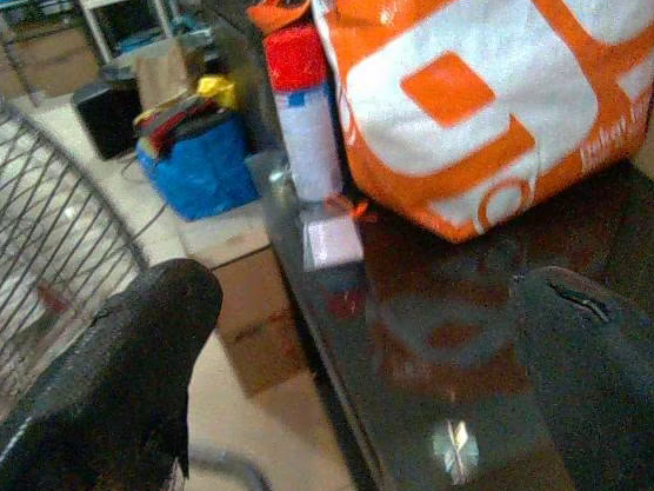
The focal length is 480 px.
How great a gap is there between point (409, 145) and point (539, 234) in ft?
0.529

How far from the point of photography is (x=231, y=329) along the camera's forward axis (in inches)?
37.12

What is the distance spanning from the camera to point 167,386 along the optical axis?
77mm

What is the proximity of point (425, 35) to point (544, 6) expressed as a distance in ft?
0.319

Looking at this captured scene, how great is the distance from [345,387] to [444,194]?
19.9 cm

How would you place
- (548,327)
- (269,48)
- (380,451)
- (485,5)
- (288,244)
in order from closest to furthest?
1. (548,327)
2. (380,451)
3. (485,5)
4. (269,48)
5. (288,244)

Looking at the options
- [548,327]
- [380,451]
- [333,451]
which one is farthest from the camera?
[333,451]

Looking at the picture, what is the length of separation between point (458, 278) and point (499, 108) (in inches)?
6.04

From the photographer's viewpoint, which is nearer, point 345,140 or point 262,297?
point 345,140

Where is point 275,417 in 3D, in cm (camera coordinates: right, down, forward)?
(-10.7, 36.0, 99.3)

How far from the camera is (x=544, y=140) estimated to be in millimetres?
437

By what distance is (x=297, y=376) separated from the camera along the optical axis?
3.502 ft

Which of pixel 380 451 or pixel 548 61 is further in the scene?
pixel 548 61

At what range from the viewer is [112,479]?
64mm

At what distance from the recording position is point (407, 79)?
39.7 cm

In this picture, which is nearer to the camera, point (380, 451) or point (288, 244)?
point (380, 451)

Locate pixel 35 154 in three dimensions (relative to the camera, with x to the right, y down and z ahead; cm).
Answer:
(-15.6, -4.8, 25.4)

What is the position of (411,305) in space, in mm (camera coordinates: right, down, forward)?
(76, 55, 431)

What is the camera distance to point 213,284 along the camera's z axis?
101 mm

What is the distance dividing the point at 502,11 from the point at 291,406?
2.783 ft

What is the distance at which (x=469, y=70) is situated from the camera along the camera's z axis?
0.392m

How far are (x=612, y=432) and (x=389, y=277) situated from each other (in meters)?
0.395

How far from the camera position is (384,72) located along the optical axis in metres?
0.401
